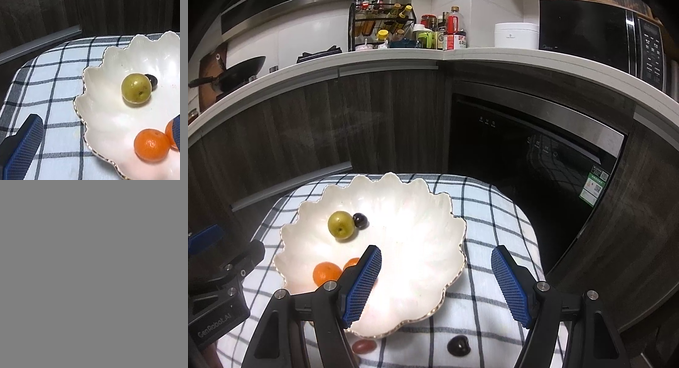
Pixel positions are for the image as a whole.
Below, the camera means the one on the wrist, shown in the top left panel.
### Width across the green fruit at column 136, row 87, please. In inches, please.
Around 1.8 in across.

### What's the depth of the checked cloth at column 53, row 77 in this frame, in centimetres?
The checked cloth at column 53, row 77 sits about 38.1 cm away.

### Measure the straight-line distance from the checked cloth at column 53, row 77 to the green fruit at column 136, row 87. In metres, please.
Around 0.178 m.

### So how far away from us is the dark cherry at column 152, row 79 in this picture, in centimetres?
The dark cherry at column 152, row 79 sits about 32.4 cm away.

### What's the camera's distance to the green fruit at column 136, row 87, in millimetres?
Its depth is about 289 mm.

